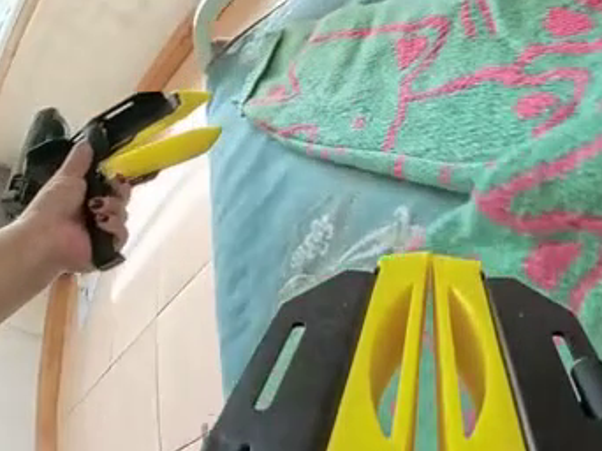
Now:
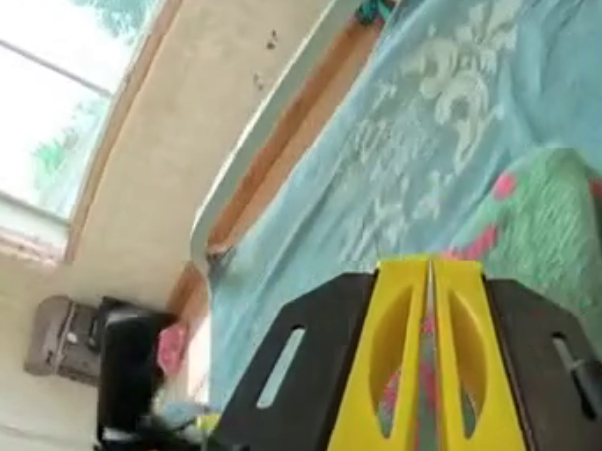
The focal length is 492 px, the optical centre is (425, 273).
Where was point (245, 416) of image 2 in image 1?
on the gripper
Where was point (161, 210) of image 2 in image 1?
[92, 57]
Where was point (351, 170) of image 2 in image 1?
out of view
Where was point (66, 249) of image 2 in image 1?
out of view
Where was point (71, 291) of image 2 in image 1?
out of view
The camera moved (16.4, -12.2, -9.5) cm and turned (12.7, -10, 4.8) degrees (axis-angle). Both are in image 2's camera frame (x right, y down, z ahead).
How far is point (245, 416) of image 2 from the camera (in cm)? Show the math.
In image 1: it moves with the camera, so can't triangulate
Estimated depth: about 7.7 cm
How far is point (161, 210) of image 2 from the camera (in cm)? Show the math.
In image 1: (92, 57)
Lens distortion: too large to triangulate
Estimated depth: about 290.3 cm
